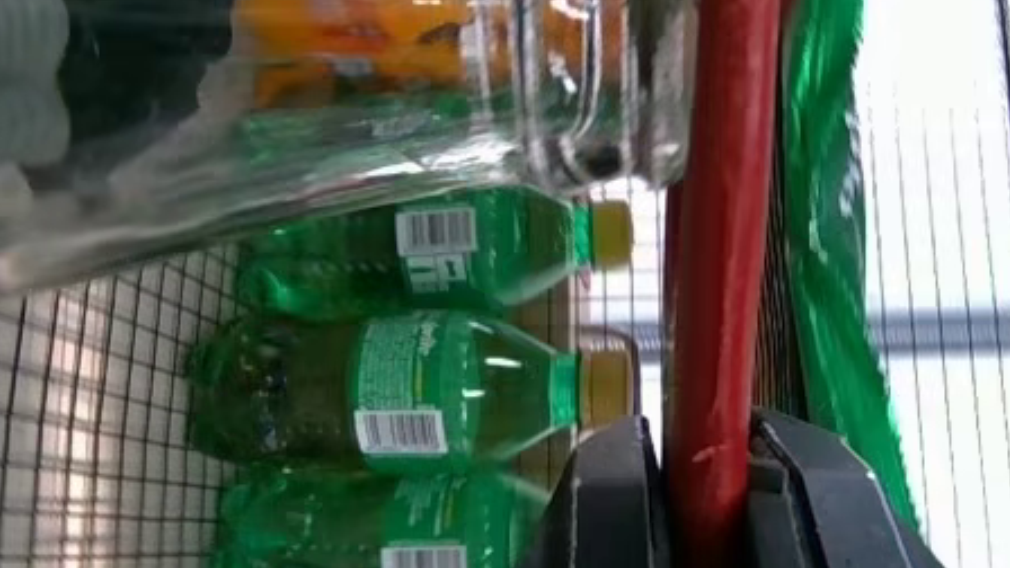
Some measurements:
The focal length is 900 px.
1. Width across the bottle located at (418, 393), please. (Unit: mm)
58mm.
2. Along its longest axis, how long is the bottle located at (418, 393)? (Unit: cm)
15.8cm.
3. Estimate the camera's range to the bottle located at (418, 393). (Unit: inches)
12.1in.
